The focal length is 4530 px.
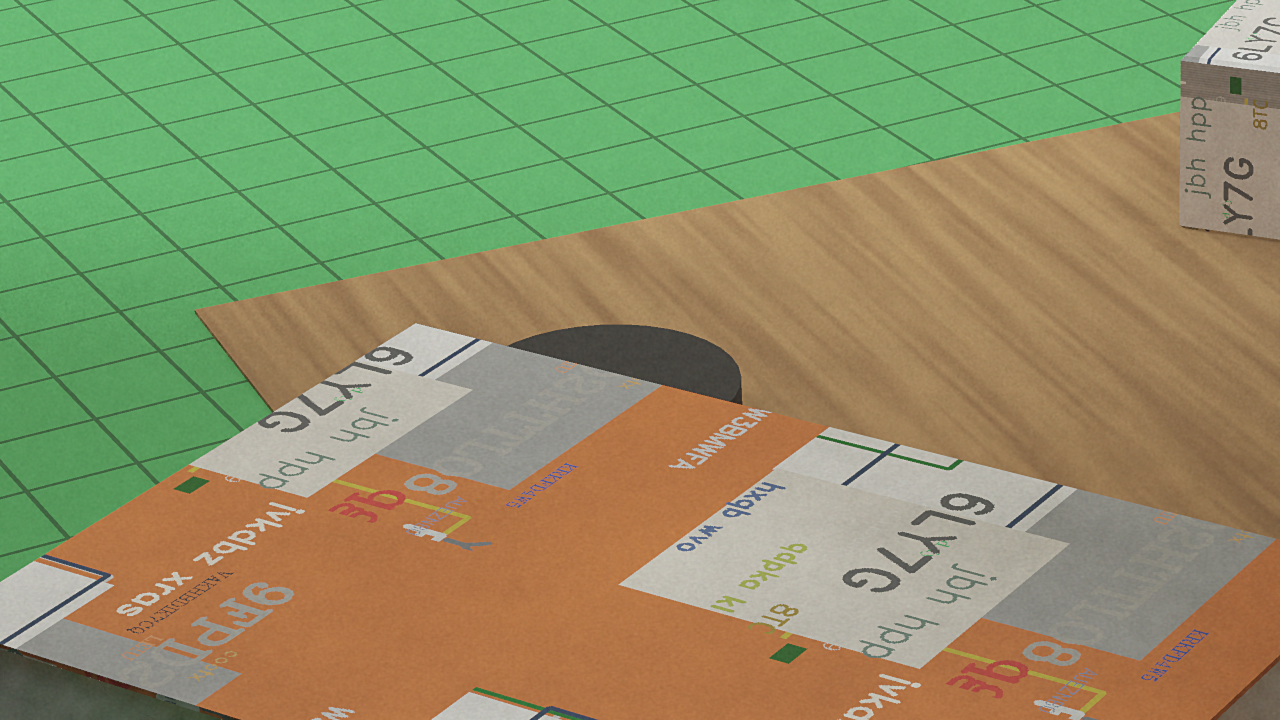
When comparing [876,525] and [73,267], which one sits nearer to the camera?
[876,525]

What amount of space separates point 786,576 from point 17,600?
121mm

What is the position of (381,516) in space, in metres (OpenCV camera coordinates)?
(-0.042, 0.025, 0.735)

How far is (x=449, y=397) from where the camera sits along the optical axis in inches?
30.50

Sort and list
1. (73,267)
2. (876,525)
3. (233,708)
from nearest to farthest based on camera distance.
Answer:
1. (233,708)
2. (876,525)
3. (73,267)

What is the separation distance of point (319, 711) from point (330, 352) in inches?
8.02

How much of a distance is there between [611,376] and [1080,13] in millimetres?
277

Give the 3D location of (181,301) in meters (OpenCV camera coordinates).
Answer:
(-0.091, -0.012, 0.901)

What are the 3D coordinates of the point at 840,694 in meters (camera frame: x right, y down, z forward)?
(0.030, 0.050, 0.676)

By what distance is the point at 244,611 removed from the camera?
0.708m

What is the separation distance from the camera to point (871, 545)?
719 mm

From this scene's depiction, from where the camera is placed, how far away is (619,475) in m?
0.745

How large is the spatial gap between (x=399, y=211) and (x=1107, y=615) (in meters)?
0.280

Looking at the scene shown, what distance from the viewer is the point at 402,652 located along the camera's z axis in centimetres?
69.4

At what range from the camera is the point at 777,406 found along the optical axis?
84.4 centimetres

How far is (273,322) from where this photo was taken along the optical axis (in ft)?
2.914

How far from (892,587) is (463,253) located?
0.231 meters

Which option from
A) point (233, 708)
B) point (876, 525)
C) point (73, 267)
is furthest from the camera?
point (73, 267)

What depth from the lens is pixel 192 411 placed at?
85.5cm

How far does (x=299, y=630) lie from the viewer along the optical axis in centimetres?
70.2

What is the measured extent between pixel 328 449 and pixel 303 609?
5.6cm

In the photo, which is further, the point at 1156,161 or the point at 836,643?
the point at 1156,161
